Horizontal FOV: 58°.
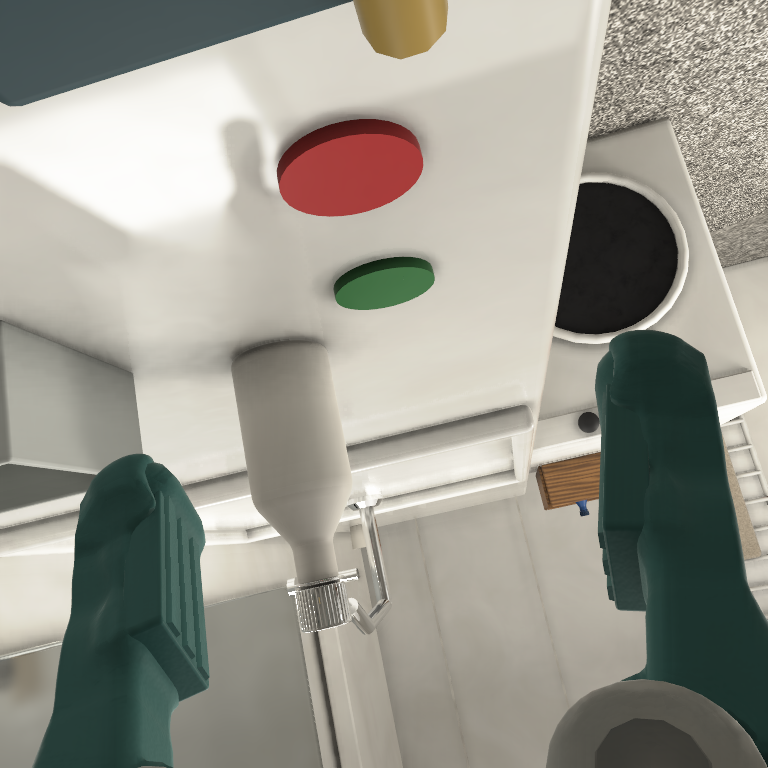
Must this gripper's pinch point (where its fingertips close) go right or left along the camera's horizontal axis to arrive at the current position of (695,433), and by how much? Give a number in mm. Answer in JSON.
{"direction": "right", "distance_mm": 41}

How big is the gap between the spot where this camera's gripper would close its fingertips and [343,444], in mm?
328

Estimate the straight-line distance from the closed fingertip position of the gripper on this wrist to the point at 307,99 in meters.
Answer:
0.147

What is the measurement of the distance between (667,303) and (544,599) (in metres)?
1.904

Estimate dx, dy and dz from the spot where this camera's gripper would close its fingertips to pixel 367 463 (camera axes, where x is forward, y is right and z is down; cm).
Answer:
(75.8, -2.1, 9.1)

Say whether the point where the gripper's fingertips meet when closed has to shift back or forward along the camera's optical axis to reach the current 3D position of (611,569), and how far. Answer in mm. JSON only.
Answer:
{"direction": "back", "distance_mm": 36}

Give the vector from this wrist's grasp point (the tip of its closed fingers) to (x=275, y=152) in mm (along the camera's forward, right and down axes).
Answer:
(126, -39, -94)

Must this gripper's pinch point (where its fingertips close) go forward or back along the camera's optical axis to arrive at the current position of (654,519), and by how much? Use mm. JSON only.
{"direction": "back", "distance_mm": 42}

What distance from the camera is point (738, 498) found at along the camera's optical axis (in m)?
2.993

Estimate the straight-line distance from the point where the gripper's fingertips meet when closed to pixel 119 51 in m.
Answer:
0.085

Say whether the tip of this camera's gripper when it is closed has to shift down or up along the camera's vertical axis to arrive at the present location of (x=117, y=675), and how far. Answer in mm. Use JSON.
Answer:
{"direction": "down", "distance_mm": 26}

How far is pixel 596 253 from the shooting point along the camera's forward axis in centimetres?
188.9

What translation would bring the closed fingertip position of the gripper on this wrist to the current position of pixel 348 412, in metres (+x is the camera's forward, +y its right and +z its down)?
(0.574, -0.036, 0.018)

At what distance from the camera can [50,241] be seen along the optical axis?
0.274 metres

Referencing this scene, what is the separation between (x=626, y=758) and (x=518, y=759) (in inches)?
140.41

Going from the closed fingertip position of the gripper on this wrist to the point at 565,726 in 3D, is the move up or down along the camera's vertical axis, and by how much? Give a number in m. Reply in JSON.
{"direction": "down", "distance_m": 0.021}

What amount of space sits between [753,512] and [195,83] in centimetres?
334.9

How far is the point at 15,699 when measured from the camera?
1.097 meters

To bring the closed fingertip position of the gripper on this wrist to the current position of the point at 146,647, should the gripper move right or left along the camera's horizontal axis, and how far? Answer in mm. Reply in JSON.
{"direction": "left", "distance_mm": 32}

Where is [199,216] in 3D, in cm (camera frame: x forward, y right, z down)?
(27.9, -7.5, -6.8)
